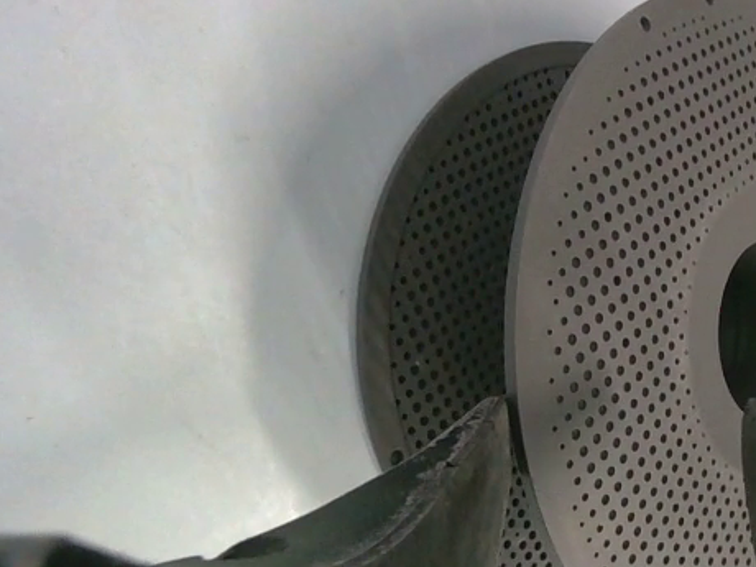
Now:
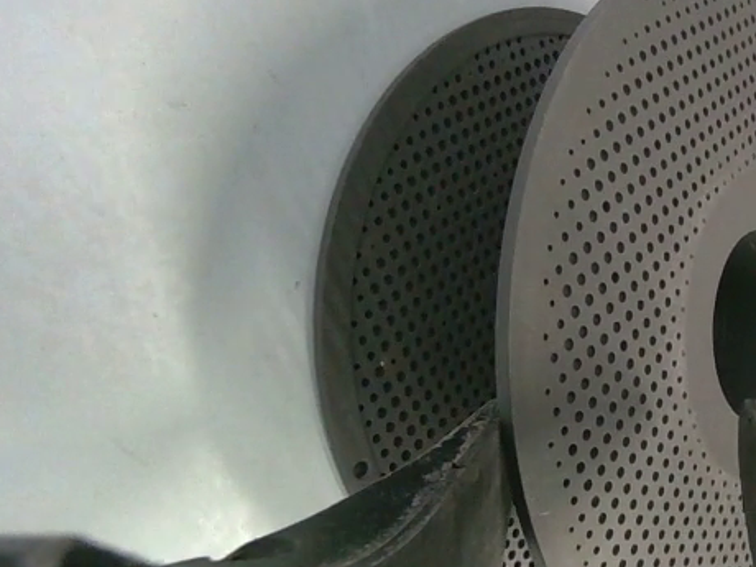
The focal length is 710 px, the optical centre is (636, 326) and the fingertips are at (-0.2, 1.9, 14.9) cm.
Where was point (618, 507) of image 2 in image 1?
[628, 504]
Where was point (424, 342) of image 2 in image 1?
[456, 345]
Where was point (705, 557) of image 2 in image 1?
[715, 557]
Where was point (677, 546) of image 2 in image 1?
[687, 545]
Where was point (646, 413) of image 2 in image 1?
[649, 406]
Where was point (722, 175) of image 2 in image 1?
[725, 188]
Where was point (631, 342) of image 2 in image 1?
[633, 340]
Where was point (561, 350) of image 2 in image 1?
[564, 345]
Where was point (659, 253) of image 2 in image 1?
[661, 260]
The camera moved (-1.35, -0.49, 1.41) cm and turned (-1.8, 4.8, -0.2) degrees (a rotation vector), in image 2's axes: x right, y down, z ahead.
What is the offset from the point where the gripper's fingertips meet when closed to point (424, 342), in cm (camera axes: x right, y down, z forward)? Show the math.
In image 1: (456, 345)
Lens distortion: small
With the camera's turn undone = (456, 345) rotated by (1.8, -4.8, 0.2) degrees = (391, 322)
Parallax in x = 391 - 424 = -33 px
Pixels from centre = 391 - 636 = -245 px
Depth = (focal length · move right - pixels from centre · move ahead) / parallax = (710 · (-1.35) - (-245) · 1.41) / (-33) = (-958.5 - (-345.45)) / (-33) = -613.05 / (-33) = 18.6 cm
Right of the camera = (x - centre x) · depth / focal length = (424 - 636) · 18.6 / 710 = -5.6 cm
Down from the camera = (y - centre y) · depth / focal length = (342 - 326) · 18.6 / 710 = 0.4 cm
From the fingertips = (right, down, depth) - fingertips = (-5.6, 0.4, 18.6) - (-0.2, 1.9, 14.9) = (-5.4, -1.5, 3.7) cm
Between the fingers? no
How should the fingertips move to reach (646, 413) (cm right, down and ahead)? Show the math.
In image 1: (649, 406)
Lens distortion: small
With the camera's turn undone = (649, 406) rotated by (1.8, -4.8, 0.2) degrees = (589, 384)
Parallax in x = 589 - 646 = -57 px
Pixels from centre = 589 - 636 = -47 px
Depth = (focal length · move right - pixels from centre · move ahead) / parallax = (710 · (-1.35) - (-47) · 1.41) / (-57) = (-958.5 - (-66.27)) / (-57) = -892.23 / (-57) = 15.7 cm
Right of the camera = (x - centre x) · depth / focal length = (646 - 636) · 15.7 / 710 = 0.2 cm
Down from the camera = (y - centre y) · depth / focal length = (413 - 326) · 15.7 / 710 = 1.9 cm
From the fingertips = (right, down, depth) - fingertips = (0.2, 1.9, 15.7) - (-0.2, 1.9, 14.9) = (0.4, 0.0, 0.8) cm
Between the fingers? yes
